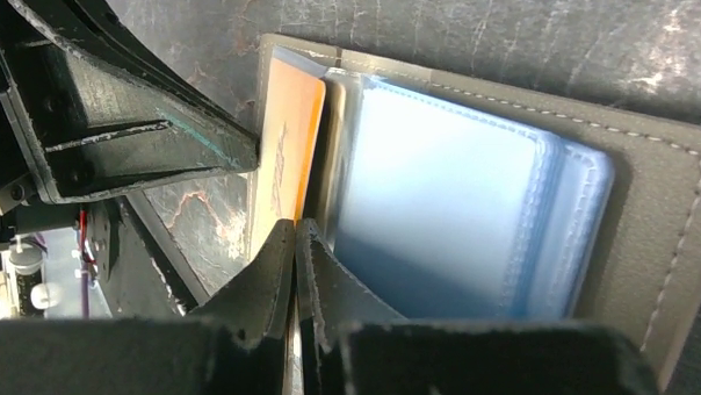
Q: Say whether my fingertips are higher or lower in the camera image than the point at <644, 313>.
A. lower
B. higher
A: B
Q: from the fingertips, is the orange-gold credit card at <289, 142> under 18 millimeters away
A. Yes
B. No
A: B
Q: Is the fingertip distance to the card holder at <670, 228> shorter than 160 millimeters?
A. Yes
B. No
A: A
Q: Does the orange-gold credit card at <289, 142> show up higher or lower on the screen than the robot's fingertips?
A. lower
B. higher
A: B
